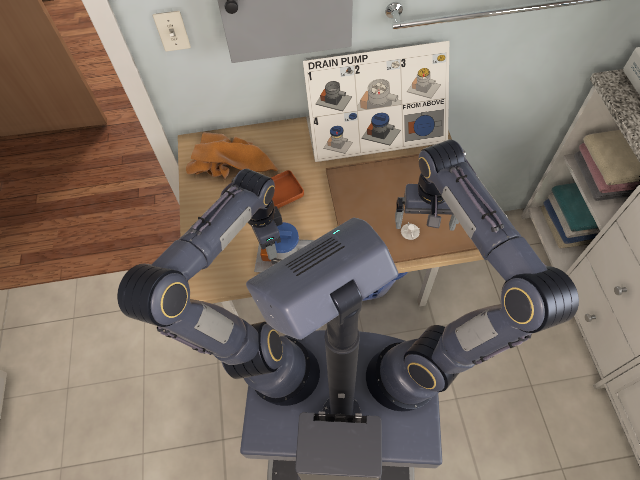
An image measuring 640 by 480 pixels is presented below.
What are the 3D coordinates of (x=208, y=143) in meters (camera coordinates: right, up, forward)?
(-0.340, 0.294, 1.582)

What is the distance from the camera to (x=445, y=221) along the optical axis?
147.3cm

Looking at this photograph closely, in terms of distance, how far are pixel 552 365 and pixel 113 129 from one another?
7.985ft

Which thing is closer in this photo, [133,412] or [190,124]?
[190,124]

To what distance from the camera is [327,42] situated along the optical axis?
4.440 feet

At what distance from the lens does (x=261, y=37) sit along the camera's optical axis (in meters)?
1.308

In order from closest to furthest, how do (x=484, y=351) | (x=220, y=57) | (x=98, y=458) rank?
(x=484, y=351) < (x=220, y=57) < (x=98, y=458)

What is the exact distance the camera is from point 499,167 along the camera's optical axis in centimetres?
213.9

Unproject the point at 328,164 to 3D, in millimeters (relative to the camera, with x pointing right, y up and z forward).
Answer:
(26, 233, 1600)

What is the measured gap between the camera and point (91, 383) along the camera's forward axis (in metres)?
2.111

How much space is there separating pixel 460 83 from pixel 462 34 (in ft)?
0.647

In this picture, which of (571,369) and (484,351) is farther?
(571,369)

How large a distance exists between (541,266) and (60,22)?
136.03 inches

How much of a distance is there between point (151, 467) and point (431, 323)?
1233 mm

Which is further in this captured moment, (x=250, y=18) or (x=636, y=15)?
(x=636, y=15)

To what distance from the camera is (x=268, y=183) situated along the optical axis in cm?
103.9

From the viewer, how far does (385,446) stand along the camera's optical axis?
3.901 feet

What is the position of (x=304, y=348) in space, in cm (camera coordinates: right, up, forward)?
(-3.8, -26.3, 126.0)

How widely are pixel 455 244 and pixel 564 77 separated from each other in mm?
780

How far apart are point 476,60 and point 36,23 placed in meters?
1.872

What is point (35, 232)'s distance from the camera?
248.9 centimetres

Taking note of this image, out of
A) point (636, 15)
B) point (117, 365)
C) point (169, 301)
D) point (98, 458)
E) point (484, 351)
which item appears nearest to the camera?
point (169, 301)

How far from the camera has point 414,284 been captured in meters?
2.284
